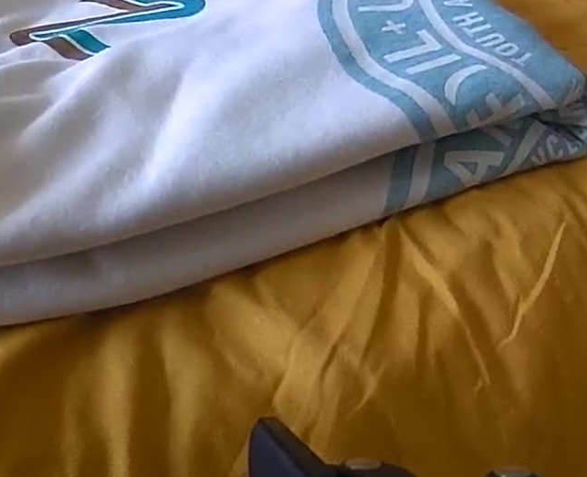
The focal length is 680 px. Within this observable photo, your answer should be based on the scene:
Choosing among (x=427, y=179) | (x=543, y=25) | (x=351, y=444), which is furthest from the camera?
(x=543, y=25)

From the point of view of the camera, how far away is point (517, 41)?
22.3 centimetres

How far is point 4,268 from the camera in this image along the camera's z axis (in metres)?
0.182

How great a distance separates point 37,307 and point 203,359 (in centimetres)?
5.1

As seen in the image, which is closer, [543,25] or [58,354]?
[58,354]

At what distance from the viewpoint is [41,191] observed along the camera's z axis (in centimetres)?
18.6

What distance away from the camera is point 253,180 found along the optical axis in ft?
0.628

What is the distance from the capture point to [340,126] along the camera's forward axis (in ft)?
0.651

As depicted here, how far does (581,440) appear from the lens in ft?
0.670

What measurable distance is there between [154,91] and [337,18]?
72 mm

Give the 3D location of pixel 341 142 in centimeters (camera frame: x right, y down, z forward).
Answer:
(1.4, -2.7, 19.7)

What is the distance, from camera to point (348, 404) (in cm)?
18.3

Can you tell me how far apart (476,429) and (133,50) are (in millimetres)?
176

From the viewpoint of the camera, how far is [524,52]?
21.9cm

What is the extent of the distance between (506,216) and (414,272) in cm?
3.9

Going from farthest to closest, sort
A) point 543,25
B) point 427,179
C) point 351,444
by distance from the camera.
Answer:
point 543,25 → point 427,179 → point 351,444

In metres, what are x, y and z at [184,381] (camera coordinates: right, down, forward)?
(-0.030, 0.041, 0.190)

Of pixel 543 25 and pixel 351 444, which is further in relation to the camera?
pixel 543 25

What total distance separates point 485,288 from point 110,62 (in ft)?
0.487

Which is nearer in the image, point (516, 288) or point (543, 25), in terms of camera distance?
point (516, 288)

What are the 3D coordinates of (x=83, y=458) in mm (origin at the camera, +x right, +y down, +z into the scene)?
(-55, 60, 173)

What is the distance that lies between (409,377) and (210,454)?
0.059 metres

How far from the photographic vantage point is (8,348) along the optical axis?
18.3 centimetres
